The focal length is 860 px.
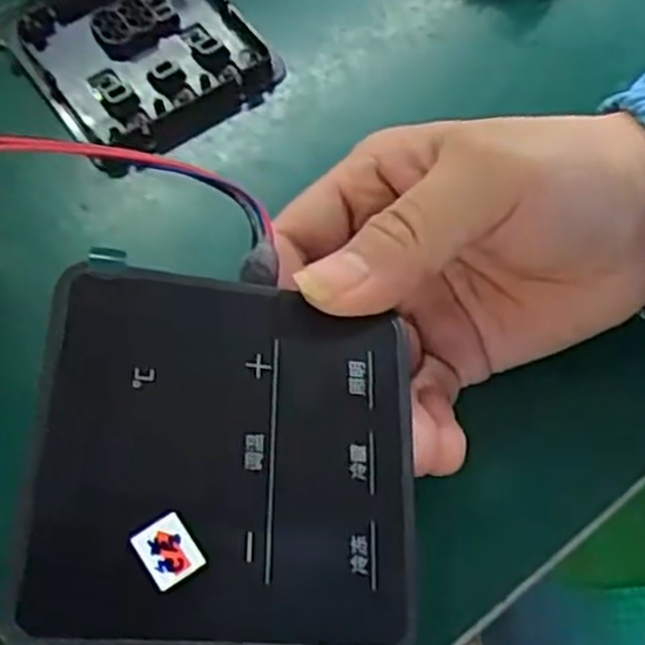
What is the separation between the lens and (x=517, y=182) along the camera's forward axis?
0.685ft

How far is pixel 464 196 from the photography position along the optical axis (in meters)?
0.207

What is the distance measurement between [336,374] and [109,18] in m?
0.215

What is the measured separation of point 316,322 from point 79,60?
19.7cm

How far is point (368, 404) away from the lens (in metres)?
0.201

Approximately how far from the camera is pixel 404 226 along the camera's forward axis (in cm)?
20.6

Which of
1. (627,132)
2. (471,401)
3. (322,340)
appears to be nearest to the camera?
(322,340)

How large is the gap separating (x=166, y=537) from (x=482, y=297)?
119 mm

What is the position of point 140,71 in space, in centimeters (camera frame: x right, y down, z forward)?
(-7.1, -9.8, 33.5)

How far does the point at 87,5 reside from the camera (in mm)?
355

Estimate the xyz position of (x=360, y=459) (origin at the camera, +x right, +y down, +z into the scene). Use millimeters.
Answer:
(9, 31, 194)

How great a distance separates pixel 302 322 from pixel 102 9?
0.683 feet

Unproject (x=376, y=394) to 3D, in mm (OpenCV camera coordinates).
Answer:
(13, 17, 203)

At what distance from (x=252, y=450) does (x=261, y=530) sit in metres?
0.017

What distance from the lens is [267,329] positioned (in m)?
0.200

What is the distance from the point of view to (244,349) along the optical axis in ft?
0.648

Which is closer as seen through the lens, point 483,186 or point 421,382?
point 483,186

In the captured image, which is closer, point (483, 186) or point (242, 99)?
point (483, 186)

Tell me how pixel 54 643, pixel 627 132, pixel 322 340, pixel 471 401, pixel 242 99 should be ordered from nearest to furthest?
pixel 54 643, pixel 322 340, pixel 627 132, pixel 471 401, pixel 242 99

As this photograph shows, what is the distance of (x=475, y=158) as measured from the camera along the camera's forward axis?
0.208 metres

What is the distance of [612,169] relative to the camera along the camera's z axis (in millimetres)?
219

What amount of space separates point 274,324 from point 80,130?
0.164m

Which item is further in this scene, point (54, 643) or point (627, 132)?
point (627, 132)
